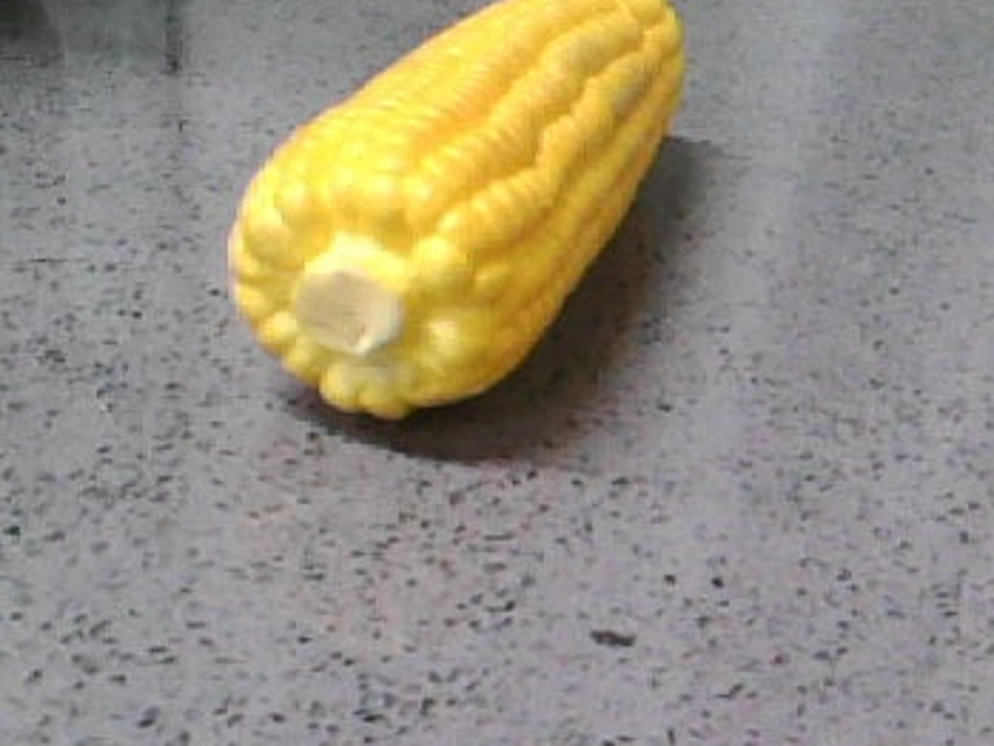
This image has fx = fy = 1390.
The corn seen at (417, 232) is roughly 4.9 cm across.
